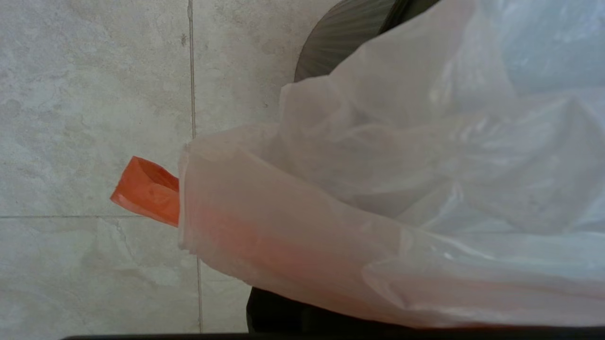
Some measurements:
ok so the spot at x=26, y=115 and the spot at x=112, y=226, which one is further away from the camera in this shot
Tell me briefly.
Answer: I think the spot at x=112, y=226.
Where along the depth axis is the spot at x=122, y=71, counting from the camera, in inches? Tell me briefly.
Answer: About 11.4 in from the camera.
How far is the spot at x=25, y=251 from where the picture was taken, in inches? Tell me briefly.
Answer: The depth is 13.8 in.
